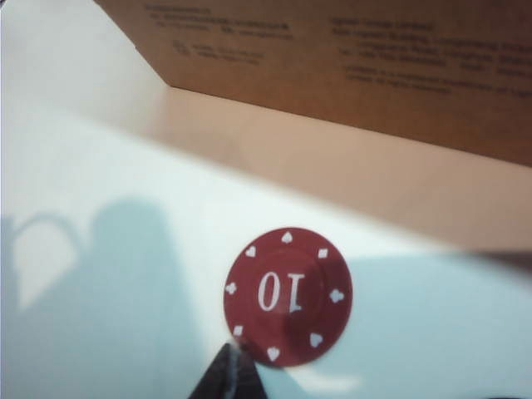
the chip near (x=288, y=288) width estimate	38 mm
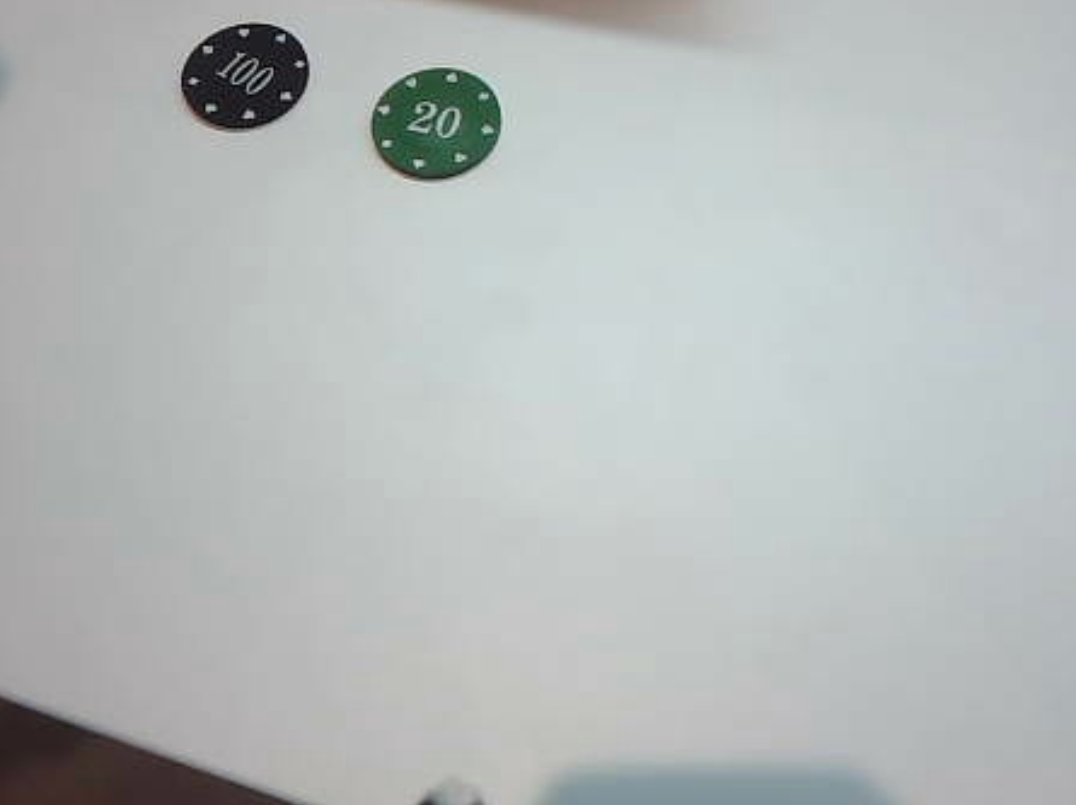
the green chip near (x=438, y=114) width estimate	37 mm
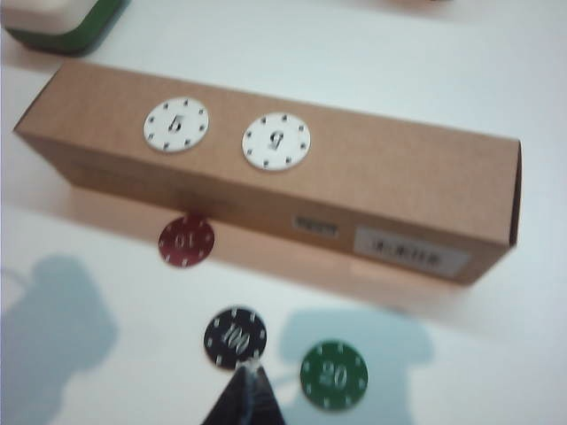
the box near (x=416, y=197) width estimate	85 mm
